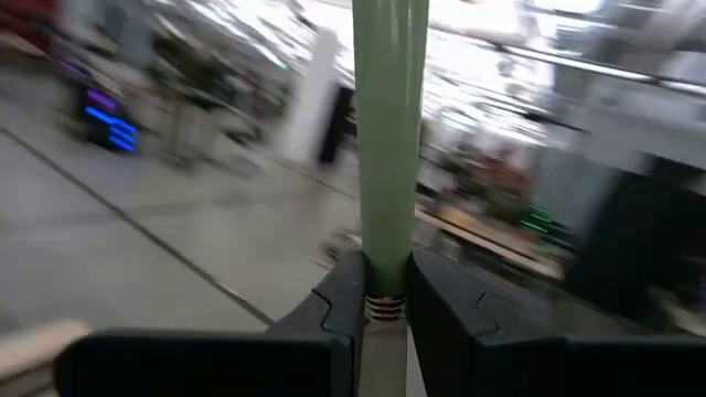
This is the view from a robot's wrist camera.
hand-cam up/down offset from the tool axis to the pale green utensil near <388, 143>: Up 39 mm
